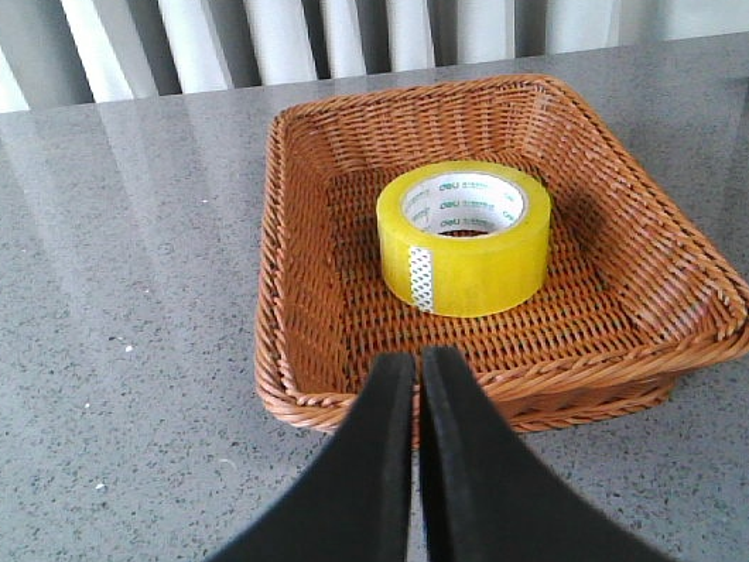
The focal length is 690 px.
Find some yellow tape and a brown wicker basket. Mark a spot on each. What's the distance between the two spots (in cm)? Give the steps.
Yellow tape: at (445, 274), depth ≈ 39.8 cm
Brown wicker basket: at (639, 305), depth ≈ 40.0 cm
Gap across the image ≈ 11.3 cm
Depth gap = 40.0 - 39.8 = 0.2 cm
Total distance = √(gap across the image² + depth gap²) = √(11.3² + 0.2²) = 11.3 cm
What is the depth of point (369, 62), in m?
0.78
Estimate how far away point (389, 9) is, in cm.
74.9
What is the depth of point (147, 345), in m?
0.43
